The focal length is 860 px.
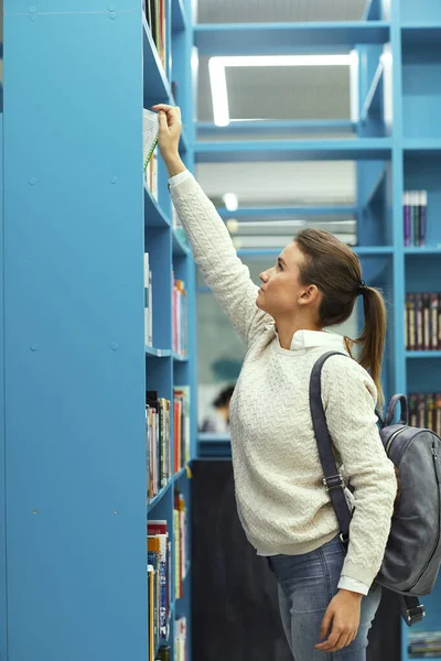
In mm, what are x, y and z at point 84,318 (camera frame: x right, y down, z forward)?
(-319, -27, 2023)

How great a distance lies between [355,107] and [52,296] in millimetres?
3865

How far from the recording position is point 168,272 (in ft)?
9.15

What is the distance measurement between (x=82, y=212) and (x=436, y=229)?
3.00 meters

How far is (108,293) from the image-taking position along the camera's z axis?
2.03 m

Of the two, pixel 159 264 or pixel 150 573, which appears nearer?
pixel 150 573

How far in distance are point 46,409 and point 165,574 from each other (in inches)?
32.4

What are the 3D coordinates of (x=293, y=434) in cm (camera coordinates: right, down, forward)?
(15, 21, 174)

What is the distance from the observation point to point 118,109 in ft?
6.72

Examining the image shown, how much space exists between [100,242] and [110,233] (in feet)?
0.11

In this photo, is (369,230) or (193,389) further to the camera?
(369,230)

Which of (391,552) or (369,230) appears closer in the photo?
(391,552)

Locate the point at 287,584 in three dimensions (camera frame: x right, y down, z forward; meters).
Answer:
(0.14, 0.53, 1.79)

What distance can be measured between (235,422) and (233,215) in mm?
3646

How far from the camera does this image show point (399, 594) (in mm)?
1808

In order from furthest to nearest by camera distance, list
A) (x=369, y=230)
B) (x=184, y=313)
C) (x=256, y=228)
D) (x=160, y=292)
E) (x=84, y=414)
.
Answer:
1. (x=256, y=228)
2. (x=369, y=230)
3. (x=184, y=313)
4. (x=160, y=292)
5. (x=84, y=414)

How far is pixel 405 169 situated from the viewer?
4.67 meters

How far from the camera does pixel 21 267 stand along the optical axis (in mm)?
2020

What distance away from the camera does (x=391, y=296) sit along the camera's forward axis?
4.28m

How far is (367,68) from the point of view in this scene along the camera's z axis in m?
5.28

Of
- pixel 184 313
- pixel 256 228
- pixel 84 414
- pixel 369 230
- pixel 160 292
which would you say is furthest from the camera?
pixel 256 228

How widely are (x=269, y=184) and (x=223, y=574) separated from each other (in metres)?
7.57

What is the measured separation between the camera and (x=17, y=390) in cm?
201
